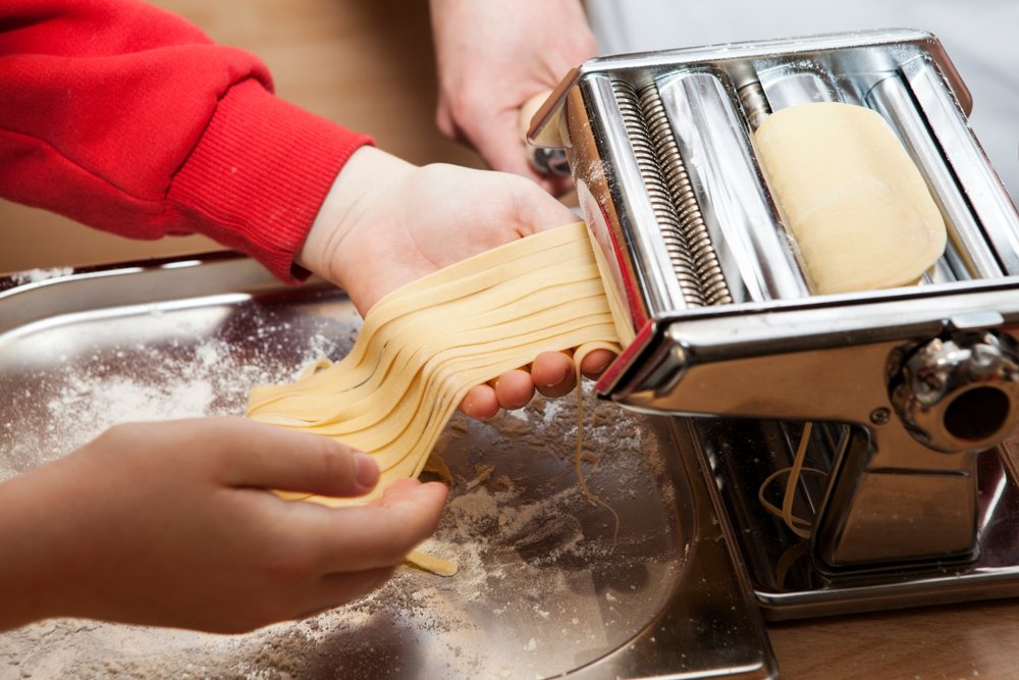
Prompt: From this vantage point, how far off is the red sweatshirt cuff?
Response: 25.3 inches

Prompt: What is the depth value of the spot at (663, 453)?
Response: 23.7 inches

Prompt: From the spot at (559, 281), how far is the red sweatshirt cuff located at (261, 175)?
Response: 6.3 inches

